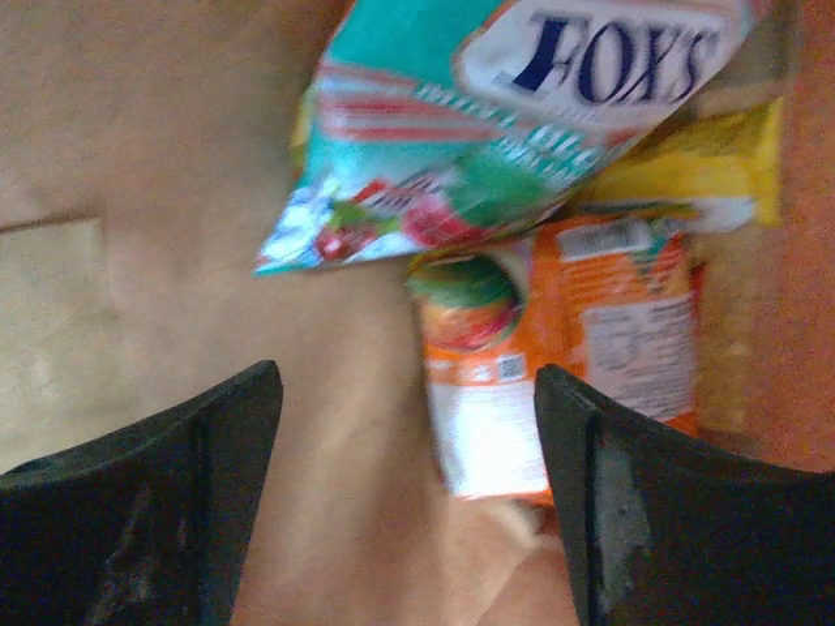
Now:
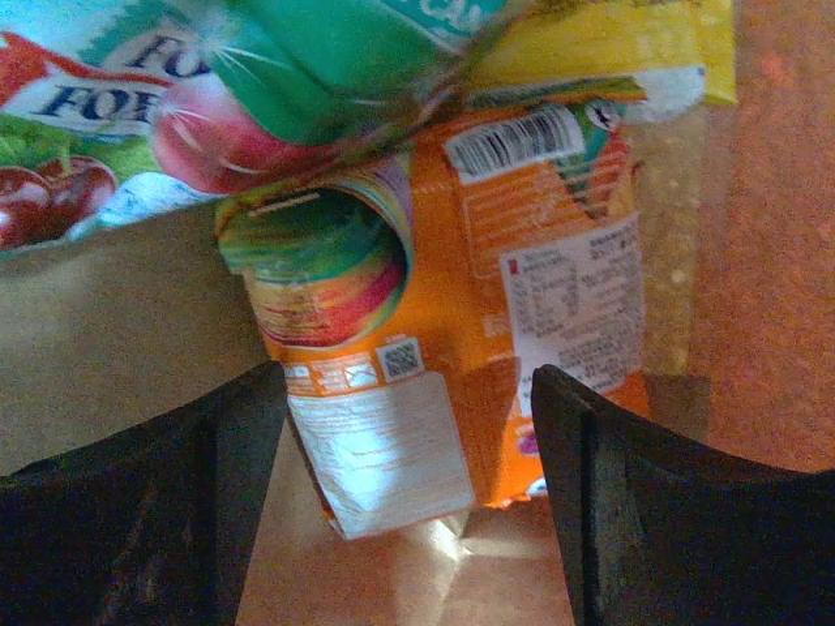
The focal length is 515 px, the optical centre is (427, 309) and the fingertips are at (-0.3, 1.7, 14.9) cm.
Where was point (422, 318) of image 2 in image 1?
[528, 342]
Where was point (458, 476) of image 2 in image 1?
[539, 462]
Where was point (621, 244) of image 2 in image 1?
[676, 314]
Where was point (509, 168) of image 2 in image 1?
[596, 254]
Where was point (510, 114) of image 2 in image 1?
[603, 220]
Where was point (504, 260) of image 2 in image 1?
[587, 313]
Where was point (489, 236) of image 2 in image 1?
[579, 296]
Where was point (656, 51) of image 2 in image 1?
[716, 186]
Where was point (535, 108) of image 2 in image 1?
[621, 218]
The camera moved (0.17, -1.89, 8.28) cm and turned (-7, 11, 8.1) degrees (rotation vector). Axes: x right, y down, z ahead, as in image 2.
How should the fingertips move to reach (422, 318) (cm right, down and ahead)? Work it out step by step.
Match in image 1: (528, 342)
Lens distortion: small
Without the rotation = (528, 342) rotated by (7, -11, -8.1) degrees = (427, 272)
Disparity in y = 272 - 318 = -46 px
Pixels from centre = 272 - 309 = -37 px
Depth = (focal length * move down - pixels from centre * move ahead) / disparity = (515 * (-1.89) - (-37) * 8.28) / (-46) = (-973.35 - (-306.36)) / (-46) = -666.99 / (-46) = 14.5 cm
Right of the camera = (x - centre x) * depth / focal length = (422 - 427) * 14.5 / 515 = -0.1 cm
Down from the camera = (y - centre y) * depth / focal length = (318 - 309) * 14.5 / 515 = 0.3 cm
From the fingertips = (right, down, depth) - fingertips = (-0.1, 0.3, 14.5) - (-0.3, 1.7, 14.9) = (0.2, -1.4, -0.4) cm
Between the fingers? maybe
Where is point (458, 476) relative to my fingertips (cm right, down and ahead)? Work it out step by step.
Match in image 1: (539, 462)
Lens distortion: small
Without the rotation = (539, 462) rotated by (7, -11, -8.1) degrees = (452, 383)
Disparity in y = 383 - 476 = -93 px
Pixels from centre = 383 - 309 = 74 px
Depth = (focal length * move down - pixels from centre * move ahead) / disparity = (515 * (-1.89) - 74 * 8.28) / (-93) = (-973.35 - 612.72) / (-93) = -1586.07 / (-93) = 17.1 cm
Right of the camera = (x - centre x) * depth / focal length = (458 - 427) * 17.1 / 515 = 1.0 cm
Down from the camera = (y - centre y) * depth / focal length = (476 - 309) * 17.1 / 515 = 5.5 cm
From the fingertips = (right, down, depth) - fingertips = (1.0, 5.5, 17.1) - (-0.3, 1.7, 14.9) = (1.3, 3.8, 2.2) cm
Between the fingers? no
